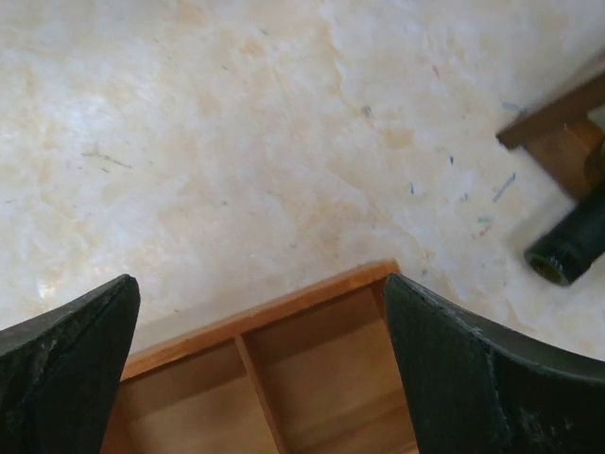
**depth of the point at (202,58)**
That's 264 millimeters.

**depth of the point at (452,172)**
That's 274 millimeters.

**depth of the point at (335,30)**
That's 277 millimeters.

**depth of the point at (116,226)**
That's 244 millimeters.

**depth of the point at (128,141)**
That's 251 millimeters.

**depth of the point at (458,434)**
That's 95 millimeters.

